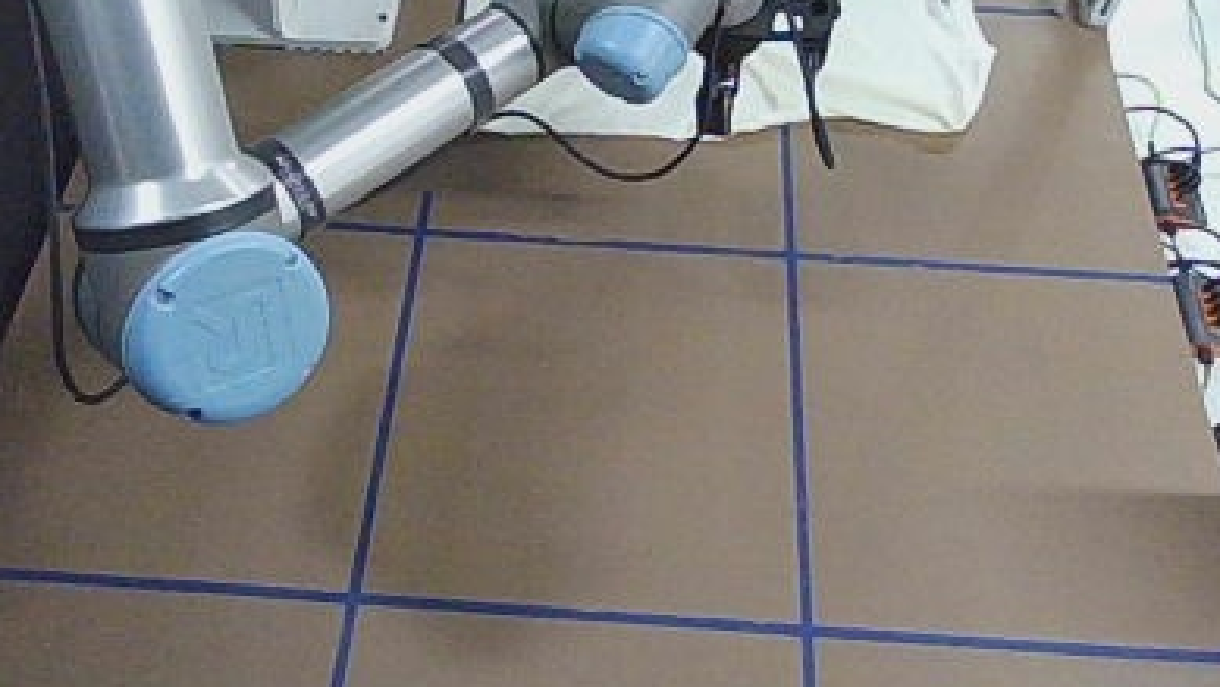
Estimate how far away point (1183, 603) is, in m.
1.019
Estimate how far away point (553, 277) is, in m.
1.216
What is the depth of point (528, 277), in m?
1.218
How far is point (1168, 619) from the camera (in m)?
1.009
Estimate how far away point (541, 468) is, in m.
1.090
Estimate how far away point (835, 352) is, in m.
1.169
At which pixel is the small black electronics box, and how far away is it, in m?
(1171, 183), 1.380 m
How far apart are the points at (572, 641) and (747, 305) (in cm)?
39.0
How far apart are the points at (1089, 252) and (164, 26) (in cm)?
99.2
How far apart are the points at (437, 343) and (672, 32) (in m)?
0.462
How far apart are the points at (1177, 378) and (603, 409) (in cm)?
57.2
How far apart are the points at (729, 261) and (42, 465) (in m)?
0.707
